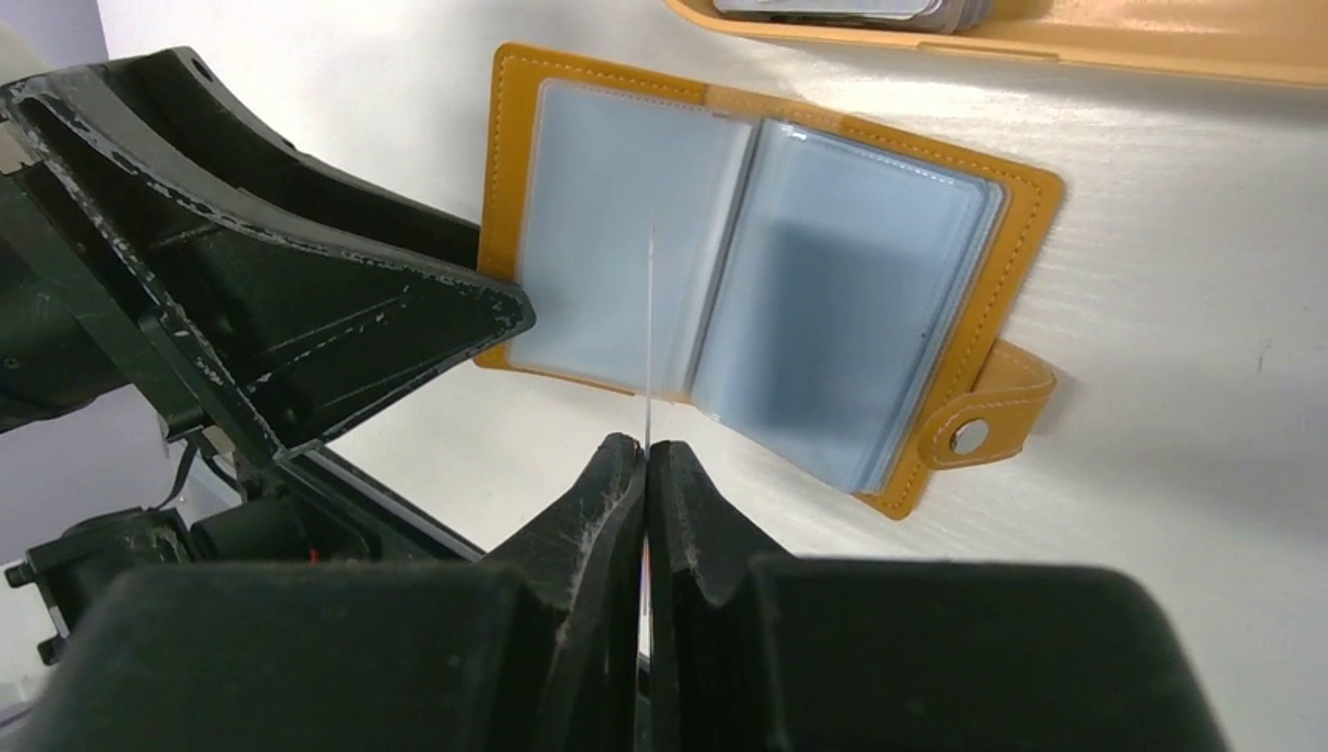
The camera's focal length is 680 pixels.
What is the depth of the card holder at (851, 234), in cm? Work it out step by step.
Real span ≈ 16.0 cm
Edge pixels: (486, 208), (1046, 366)
Span in the image = sqrt((1046 - 486)^2 + (366 - 208)^2) = 582 px
Distance = focal length * real span / span in the image = 680 * 16.0 / 582 = 18.7 cm
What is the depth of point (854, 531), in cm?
21.5
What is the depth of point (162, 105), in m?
0.194
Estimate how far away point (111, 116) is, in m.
0.148
